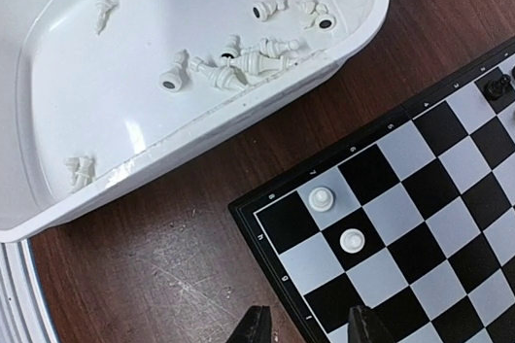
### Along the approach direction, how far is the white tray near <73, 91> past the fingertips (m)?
about 0.197m

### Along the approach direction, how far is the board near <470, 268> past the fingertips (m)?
about 0.086m

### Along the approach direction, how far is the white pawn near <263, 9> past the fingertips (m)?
about 0.216m

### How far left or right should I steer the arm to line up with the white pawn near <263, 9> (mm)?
left by 36mm

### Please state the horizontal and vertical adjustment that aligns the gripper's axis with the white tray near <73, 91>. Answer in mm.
left by 224mm, up by 31mm

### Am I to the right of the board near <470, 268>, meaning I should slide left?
no

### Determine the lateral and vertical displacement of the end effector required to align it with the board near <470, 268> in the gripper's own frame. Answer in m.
right by 0.113m, down by 0.070m

